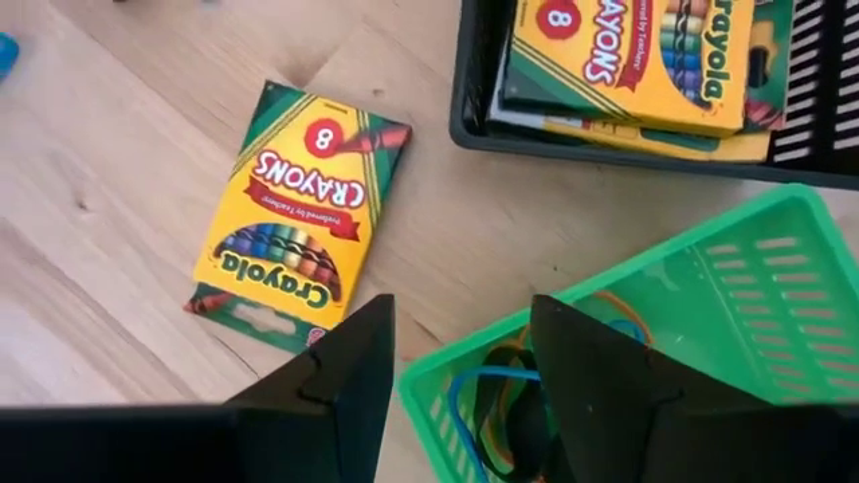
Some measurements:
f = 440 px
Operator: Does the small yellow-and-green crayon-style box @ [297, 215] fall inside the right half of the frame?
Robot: no
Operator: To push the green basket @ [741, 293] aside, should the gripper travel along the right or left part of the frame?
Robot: right
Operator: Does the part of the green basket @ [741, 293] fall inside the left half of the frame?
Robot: no
